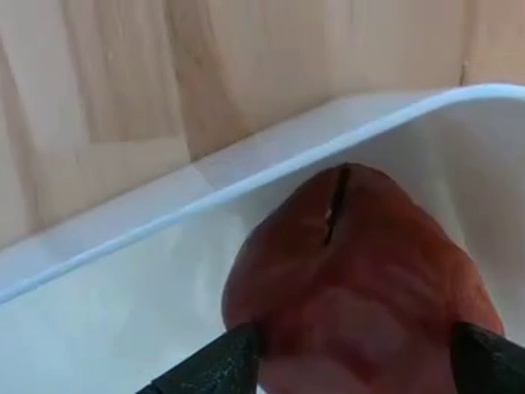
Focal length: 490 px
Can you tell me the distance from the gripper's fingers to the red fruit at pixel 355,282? 1.7 centimetres in a straight line.
